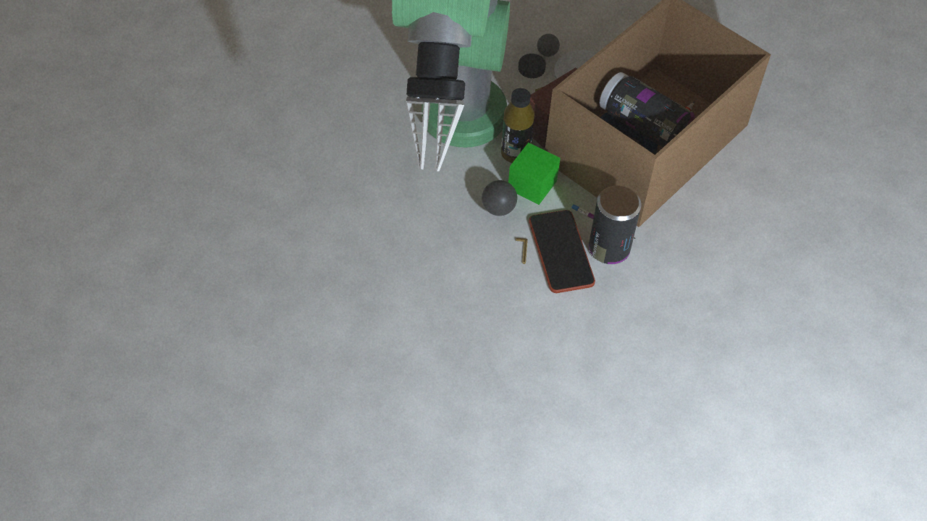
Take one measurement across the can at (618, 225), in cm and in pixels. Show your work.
Actual size ≈ 6.4 cm
Edges: (593, 220), (635, 229)
Apparent size = √((635 − 593)² + (229 − 220)²) = 43 px
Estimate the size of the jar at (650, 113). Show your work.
Actual size ≈ 14.6 cm
Edges: (605, 86), (680, 131)
Apparent size = √((680 − 605)² + (131 − 86)²) = 87 px
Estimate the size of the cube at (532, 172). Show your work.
Actual size ≈ 8.0 cm
Edges: (522, 195), (544, 150)
Apparent size = √((544 − 522)² + (195 − 150)²) = 50 px
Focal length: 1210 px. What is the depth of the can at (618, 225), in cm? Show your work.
Depth = focal length × actual size / apparent size = 1210 × 6.4 / 43 = 180.1 cm
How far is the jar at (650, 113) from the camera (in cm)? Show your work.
Depth = focal length × actual size / apparent size = 1210 × 14.6 / 87 = 203.1 cm
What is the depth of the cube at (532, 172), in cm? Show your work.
Depth = focal length × actual size / apparent size = 1210 × 8.0 / 50 = 193.6 cm
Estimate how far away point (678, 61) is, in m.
2.076
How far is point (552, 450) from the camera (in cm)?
170.2
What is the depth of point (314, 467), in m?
1.677
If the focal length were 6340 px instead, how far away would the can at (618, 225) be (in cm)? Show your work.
Depth = focal length × actual size / apparent size = 6340 × 6.4 / 43 = 943.6 cm
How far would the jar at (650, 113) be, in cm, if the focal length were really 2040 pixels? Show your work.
Depth = focal length × actual size / apparent size = 2040 × 14.6 / 87 = 342.3 cm
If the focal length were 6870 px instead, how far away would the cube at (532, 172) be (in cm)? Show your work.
Depth = focal length × actual size / apparent size = 6870 × 8.0 / 50 = 1099.2 cm
